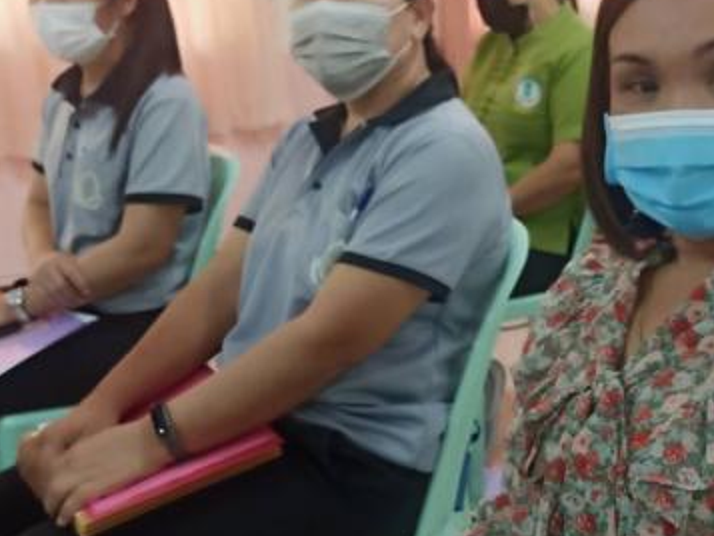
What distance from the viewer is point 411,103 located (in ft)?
5.06

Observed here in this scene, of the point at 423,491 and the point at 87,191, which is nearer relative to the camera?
the point at 423,491

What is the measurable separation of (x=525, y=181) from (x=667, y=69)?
1.64 meters

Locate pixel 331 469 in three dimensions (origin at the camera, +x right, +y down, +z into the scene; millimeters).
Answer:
(-30, 252, 1475)

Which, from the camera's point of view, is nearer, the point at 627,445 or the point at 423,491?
the point at 627,445

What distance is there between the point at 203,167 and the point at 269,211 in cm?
42

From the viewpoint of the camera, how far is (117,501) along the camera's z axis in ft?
4.53

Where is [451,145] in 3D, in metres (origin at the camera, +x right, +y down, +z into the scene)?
(0.12, -0.16, 1.47)

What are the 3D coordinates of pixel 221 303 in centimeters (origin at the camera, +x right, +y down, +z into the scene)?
(-20, 5, 176)

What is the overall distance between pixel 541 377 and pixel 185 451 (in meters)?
0.59

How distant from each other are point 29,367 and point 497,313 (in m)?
0.88

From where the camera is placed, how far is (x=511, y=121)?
2.69 m

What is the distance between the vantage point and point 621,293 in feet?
3.35

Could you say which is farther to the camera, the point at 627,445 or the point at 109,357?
the point at 109,357

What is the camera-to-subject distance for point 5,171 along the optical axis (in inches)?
146

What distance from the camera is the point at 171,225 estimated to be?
2050mm

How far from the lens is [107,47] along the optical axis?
217cm

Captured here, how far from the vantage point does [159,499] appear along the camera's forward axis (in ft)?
4.57

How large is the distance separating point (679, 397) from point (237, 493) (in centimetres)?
70

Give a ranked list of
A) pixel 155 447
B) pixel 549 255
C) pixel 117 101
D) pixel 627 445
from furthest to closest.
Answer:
pixel 549 255 → pixel 117 101 → pixel 155 447 → pixel 627 445

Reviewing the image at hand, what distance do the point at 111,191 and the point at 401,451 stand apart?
2.89 ft

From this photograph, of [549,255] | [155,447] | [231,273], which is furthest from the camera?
[549,255]

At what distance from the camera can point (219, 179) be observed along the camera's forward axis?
7.28ft
